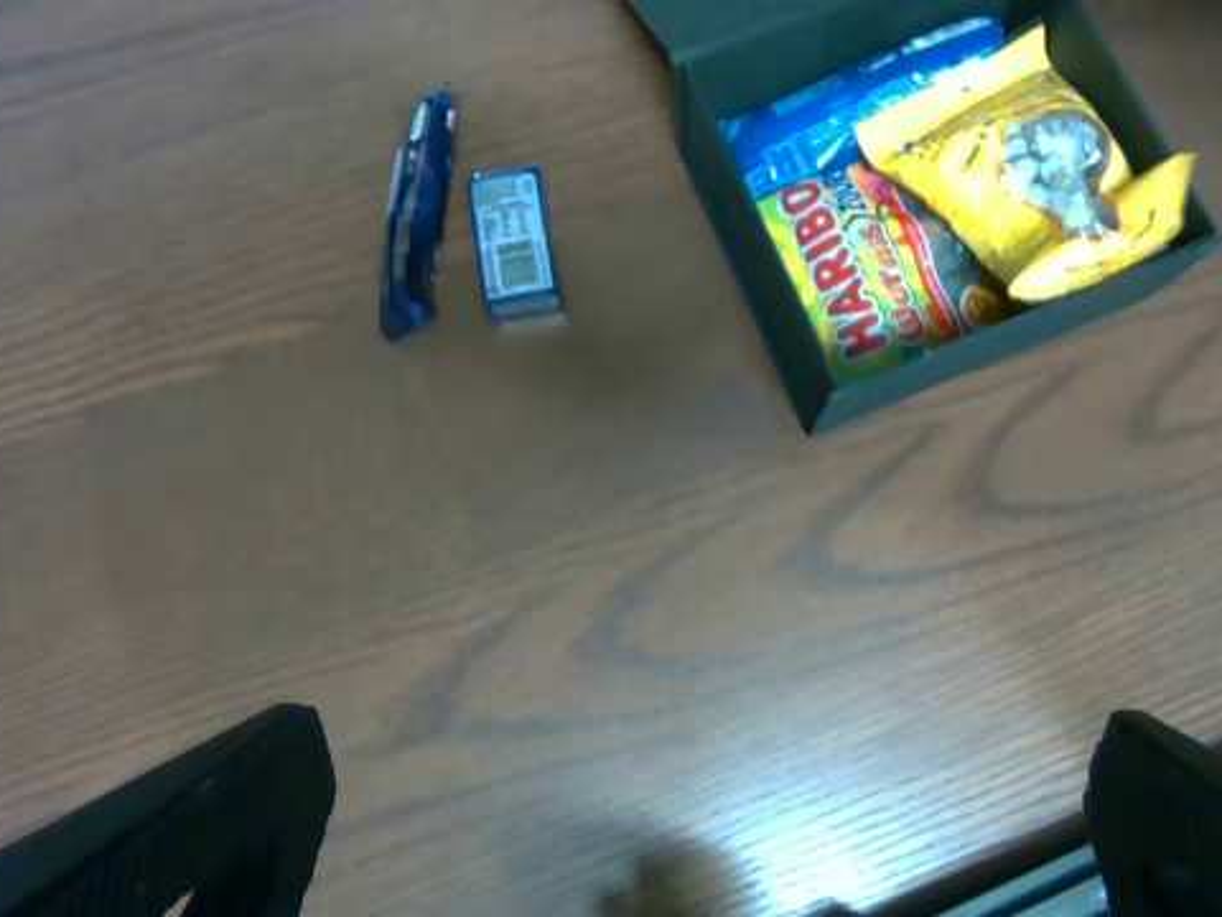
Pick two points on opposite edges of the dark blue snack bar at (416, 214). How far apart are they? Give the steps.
Physical size ≈ 13.7 cm
Opposite edges: (402, 336), (431, 93)
Apparent size = √((431 - 402)² + (336 - 93)²) = 245 px
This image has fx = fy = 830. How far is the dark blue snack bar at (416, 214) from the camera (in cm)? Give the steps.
Depth = focal length × physical size / apparent size = 830 × 13.7 / 245 = 46.4 cm
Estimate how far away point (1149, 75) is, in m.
0.480
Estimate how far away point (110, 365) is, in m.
0.447
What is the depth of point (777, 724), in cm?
40.6
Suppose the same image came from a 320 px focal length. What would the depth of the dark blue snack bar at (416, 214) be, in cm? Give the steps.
Depth = focal length × physical size / apparent size = 320 × 13.7 / 245 = 17.9 cm
